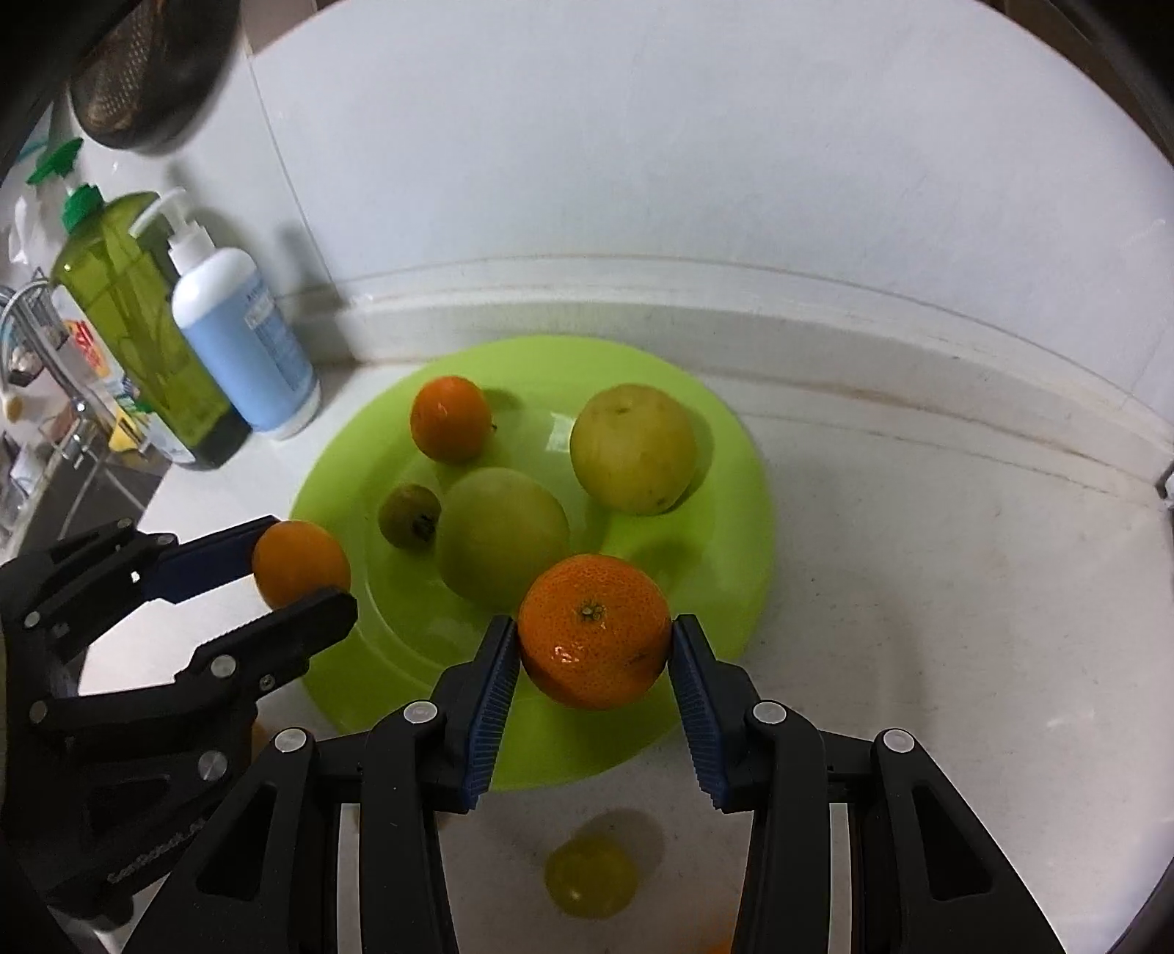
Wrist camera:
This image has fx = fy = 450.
The breadth of the small orange near (593, 621) is about thirty-eight millimetres.
Of the pair the small orange near (593, 621) and the green plate, the one farther out is the green plate.
